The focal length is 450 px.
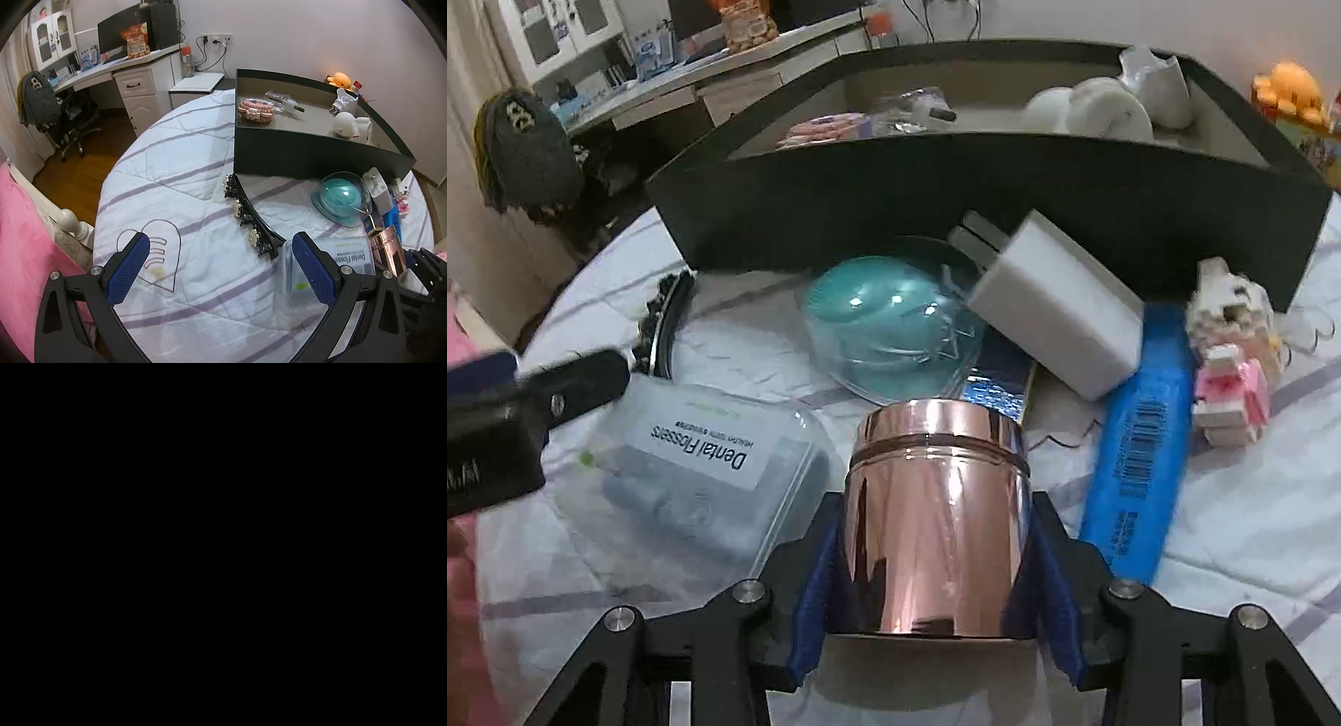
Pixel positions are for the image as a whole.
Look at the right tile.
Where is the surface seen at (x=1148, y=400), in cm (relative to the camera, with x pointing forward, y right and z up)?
(11.1, 7.0, -1.0)

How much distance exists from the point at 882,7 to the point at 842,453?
1491 mm

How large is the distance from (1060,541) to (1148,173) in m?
0.106

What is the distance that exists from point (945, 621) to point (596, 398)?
11.7 cm

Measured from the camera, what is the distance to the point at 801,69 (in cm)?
95.7

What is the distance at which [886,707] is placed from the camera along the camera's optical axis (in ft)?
0.284

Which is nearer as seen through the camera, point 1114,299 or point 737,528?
point 737,528

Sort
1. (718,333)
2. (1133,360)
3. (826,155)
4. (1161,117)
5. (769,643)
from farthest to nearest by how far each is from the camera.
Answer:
(1161,117), (718,333), (826,155), (1133,360), (769,643)

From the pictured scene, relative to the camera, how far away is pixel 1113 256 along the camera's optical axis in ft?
0.449

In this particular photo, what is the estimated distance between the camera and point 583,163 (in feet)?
4.226

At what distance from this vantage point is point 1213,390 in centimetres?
10.1

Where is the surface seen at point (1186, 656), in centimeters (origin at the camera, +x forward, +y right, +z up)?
(5.4, 5.0, -5.1)

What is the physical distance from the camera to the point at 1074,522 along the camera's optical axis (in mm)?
108

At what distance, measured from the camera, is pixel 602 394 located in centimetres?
12.1

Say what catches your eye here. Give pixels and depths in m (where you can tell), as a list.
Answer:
- box wall [1013,200]: 0.136 m
- tin [937,515]: 0.087 m
- quilt [1306,550]

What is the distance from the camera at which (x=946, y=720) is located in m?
0.082

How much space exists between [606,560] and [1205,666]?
17.8 centimetres

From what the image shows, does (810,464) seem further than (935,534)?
Yes
